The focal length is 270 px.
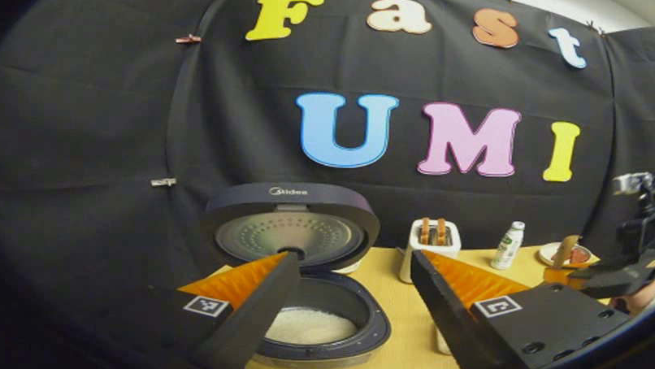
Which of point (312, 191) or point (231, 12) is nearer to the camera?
point (312, 191)

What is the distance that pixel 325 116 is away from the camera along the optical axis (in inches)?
32.62

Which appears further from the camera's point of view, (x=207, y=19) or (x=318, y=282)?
(x=207, y=19)

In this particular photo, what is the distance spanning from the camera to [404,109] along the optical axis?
0.778m

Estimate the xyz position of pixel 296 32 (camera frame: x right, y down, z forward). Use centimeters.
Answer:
(-12.9, -60.4, 76.6)

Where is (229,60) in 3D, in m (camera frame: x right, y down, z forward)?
(-0.390, -0.515, 0.829)

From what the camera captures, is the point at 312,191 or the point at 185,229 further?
the point at 185,229

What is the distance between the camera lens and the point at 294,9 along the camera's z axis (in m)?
0.744

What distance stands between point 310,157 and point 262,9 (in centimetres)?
68.9

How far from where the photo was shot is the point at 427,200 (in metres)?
0.847

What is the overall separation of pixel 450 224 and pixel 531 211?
1.234 feet

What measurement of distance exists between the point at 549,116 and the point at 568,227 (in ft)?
1.652

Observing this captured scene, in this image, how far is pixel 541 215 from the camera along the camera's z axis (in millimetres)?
718

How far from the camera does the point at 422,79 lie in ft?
2.429

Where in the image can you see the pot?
(311,326)

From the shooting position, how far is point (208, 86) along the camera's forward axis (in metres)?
0.865

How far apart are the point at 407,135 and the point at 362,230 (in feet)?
1.840

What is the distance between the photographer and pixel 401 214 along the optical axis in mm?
877
